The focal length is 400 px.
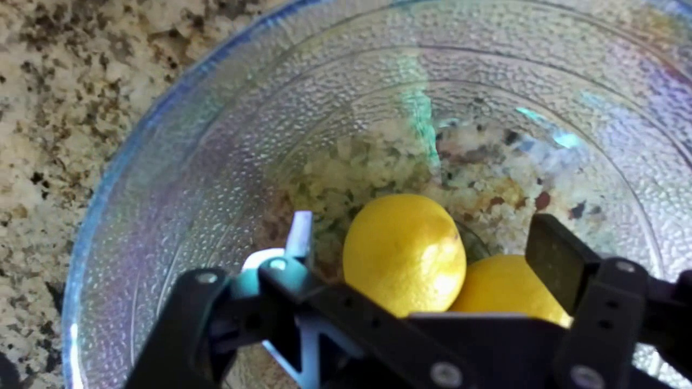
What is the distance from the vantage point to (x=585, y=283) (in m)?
0.124

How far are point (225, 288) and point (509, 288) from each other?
0.139 metres

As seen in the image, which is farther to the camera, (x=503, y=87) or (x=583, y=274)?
(x=503, y=87)

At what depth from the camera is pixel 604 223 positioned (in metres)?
0.234

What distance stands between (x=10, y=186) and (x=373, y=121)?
21.9 cm

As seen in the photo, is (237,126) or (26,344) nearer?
(237,126)

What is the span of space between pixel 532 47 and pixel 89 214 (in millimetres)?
175

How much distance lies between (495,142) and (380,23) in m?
0.112

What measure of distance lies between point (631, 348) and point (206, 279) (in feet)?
0.319

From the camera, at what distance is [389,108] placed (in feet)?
0.735

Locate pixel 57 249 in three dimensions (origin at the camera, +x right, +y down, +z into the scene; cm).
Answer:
(-17.8, 3.3, 24.3)

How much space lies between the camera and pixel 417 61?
0.181 m

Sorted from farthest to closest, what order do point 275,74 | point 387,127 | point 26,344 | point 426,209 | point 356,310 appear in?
1. point 26,344
2. point 387,127
3. point 426,209
4. point 275,74
5. point 356,310

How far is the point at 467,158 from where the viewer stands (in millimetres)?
228

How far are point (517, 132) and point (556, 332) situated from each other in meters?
0.158

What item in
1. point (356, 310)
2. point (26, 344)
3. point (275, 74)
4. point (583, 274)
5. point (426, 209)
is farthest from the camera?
point (26, 344)

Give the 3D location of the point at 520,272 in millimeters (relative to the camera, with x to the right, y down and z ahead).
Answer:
(83, 37, 192)

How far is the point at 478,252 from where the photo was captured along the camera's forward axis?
0.238 metres

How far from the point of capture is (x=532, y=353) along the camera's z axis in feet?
0.277

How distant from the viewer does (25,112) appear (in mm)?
228

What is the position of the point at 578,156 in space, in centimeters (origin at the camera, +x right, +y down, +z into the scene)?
(13.2, -2.2, 22.8)

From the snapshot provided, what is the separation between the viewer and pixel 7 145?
0.760ft

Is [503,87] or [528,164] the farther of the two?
[528,164]
